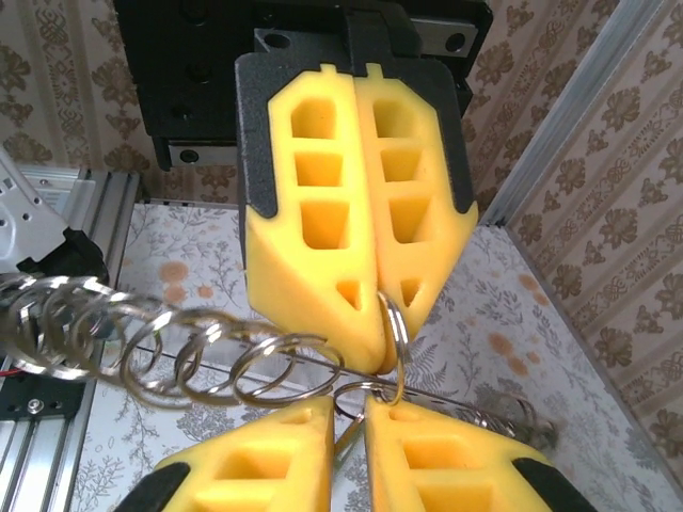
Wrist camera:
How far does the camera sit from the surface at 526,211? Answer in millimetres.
880
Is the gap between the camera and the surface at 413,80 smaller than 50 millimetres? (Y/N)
N
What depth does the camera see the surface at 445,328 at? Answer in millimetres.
639
